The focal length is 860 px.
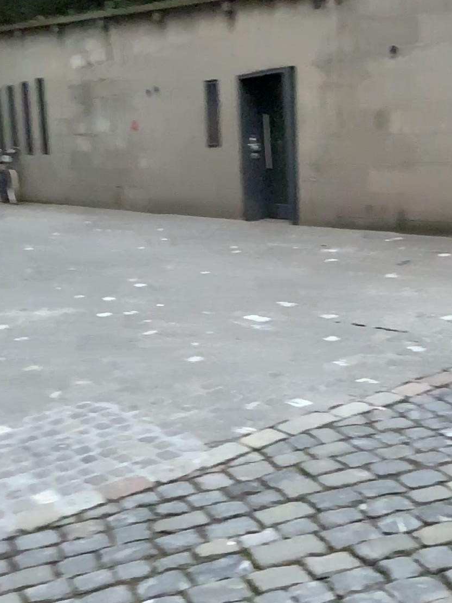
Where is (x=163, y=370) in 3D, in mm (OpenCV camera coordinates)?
(-347, 388, 4811)

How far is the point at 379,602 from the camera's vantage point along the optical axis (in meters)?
2.39

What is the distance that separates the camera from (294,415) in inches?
157

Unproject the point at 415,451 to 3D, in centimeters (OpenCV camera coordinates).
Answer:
(76, 60, 345)

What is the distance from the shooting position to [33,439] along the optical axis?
3.93 metres

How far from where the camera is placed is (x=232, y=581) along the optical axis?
101 inches

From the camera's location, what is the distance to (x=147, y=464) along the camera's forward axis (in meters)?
3.54

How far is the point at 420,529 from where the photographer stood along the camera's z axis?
2794 mm

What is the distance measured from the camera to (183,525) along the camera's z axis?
2992 mm

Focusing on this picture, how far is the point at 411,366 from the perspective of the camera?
4.55 meters

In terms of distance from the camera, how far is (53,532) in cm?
302
